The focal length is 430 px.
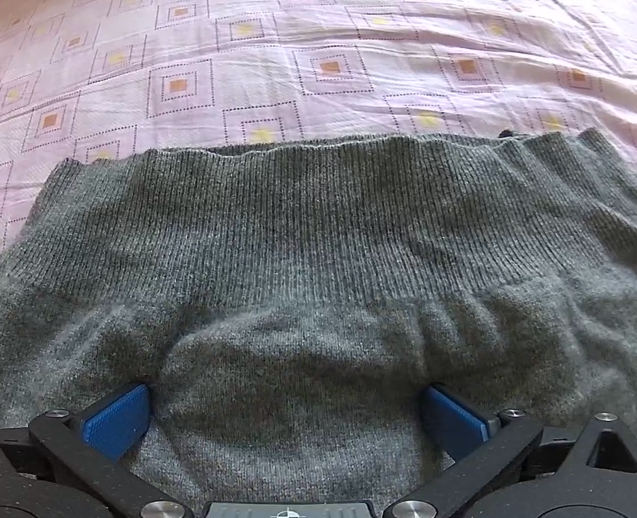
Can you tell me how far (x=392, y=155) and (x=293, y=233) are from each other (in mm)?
45

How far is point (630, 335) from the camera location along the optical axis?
5.00 inches

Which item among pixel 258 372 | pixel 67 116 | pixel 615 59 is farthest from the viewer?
pixel 615 59

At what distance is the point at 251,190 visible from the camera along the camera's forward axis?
0.458 feet

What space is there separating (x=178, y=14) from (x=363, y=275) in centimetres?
21.5

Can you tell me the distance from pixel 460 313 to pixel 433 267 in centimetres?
1.7

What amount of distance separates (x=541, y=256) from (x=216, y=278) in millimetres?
111

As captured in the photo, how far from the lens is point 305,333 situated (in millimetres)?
116

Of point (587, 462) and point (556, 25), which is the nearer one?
point (587, 462)

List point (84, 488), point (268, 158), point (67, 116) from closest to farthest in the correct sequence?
point (84, 488) → point (268, 158) → point (67, 116)

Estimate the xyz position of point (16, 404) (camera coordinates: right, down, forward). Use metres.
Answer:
(-0.098, 0.046, 0.107)

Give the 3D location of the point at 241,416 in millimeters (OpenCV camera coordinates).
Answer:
(-21, 44, 112)

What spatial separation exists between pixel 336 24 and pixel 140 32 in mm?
120

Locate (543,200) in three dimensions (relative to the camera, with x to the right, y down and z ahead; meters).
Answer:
(0.088, -0.024, 0.149)

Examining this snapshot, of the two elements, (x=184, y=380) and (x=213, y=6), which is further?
(x=213, y=6)

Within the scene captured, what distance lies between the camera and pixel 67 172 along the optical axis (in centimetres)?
16.0

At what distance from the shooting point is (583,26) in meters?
0.240

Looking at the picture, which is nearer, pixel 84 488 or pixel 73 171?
pixel 84 488

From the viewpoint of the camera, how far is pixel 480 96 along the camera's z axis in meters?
0.192

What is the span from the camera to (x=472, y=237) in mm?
134

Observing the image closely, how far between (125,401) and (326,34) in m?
0.205

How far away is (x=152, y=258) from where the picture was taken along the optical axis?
0.129 metres

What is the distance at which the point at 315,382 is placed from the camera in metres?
0.113
